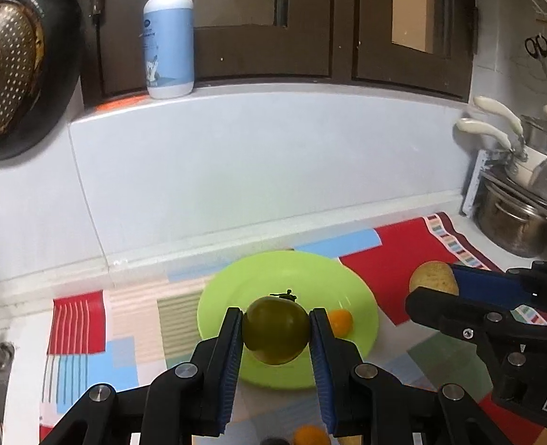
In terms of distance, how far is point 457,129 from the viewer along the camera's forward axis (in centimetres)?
47.7

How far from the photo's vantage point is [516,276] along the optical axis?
110 millimetres

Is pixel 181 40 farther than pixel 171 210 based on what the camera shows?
No

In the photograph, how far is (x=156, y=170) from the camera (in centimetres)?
32.8

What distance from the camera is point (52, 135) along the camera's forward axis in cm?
25.2

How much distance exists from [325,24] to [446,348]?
0.481m

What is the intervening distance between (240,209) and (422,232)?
1.125 ft

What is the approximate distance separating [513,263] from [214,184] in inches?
22.26

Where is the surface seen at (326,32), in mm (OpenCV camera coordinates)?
(80, -293, 373)

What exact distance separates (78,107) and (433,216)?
2.059 feet

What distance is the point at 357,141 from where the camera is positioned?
0.411 meters

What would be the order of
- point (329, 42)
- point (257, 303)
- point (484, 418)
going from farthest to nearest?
point (329, 42), point (257, 303), point (484, 418)

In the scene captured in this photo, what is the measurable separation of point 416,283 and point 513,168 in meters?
0.536

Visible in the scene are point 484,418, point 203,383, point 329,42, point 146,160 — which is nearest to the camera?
point 484,418

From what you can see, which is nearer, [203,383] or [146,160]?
[203,383]

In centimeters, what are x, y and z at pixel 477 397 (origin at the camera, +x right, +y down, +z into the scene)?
(23.1, 19.2, 22.4)

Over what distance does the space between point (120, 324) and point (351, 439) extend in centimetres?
30.0

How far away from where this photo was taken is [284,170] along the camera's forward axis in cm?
39.4

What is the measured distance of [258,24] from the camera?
1.156 feet

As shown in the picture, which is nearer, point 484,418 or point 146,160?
point 484,418

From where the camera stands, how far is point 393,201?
0.502 m

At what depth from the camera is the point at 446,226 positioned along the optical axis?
0.518m

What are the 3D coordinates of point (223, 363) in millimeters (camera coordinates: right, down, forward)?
(-16, 44, 83)
